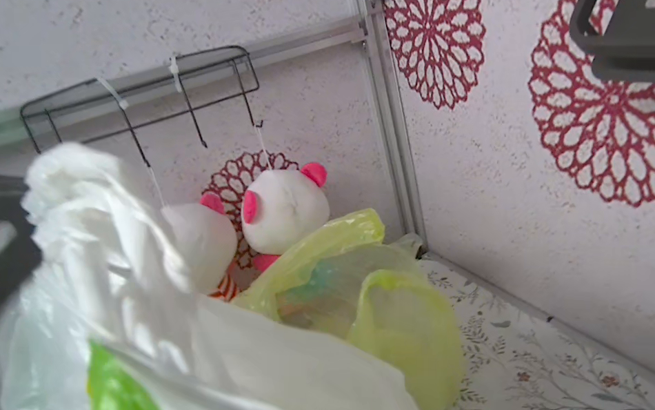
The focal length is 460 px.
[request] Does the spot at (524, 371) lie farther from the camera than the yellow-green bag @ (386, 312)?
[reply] yes
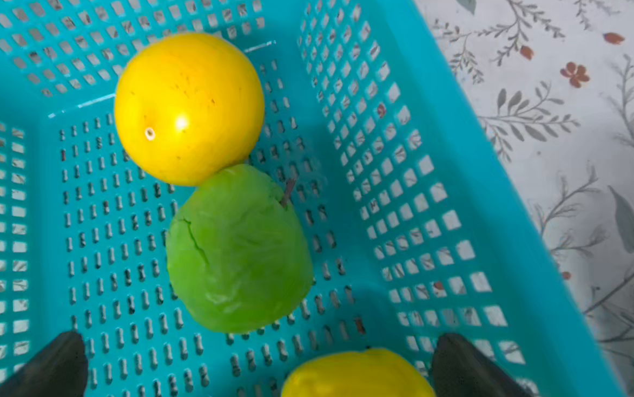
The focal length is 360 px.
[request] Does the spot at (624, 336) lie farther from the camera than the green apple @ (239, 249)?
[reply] yes
